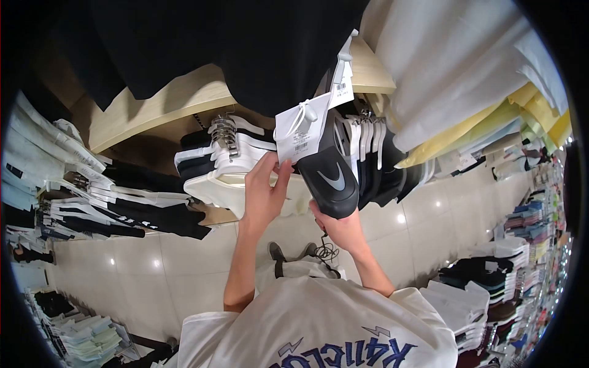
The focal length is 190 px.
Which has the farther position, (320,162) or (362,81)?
(362,81)

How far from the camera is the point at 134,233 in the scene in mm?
1086

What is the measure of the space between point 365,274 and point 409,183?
0.614 meters

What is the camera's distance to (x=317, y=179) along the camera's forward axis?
10.01 inches

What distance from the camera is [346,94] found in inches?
12.18

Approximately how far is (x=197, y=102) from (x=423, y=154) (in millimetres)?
429

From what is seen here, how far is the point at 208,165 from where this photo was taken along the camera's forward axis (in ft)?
1.660

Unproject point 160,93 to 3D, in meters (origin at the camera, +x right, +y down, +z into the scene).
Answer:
(-0.261, -0.190, 0.271)

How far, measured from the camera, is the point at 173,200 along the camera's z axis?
72.5 cm

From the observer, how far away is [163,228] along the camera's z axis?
0.700 metres

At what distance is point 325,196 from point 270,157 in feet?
0.328

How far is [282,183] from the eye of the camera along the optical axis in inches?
11.76

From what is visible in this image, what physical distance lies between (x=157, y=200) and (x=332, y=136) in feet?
2.581

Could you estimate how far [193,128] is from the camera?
0.758 m

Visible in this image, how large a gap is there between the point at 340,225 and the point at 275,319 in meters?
0.194

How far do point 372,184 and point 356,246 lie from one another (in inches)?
17.54

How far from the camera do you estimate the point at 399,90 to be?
0.326 m

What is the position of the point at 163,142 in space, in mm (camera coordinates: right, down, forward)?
(-1202, -439, 1421)

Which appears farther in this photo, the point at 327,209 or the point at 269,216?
the point at 269,216

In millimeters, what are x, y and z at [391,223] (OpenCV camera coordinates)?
(979, 343, 1650)

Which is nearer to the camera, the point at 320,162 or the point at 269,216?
the point at 320,162
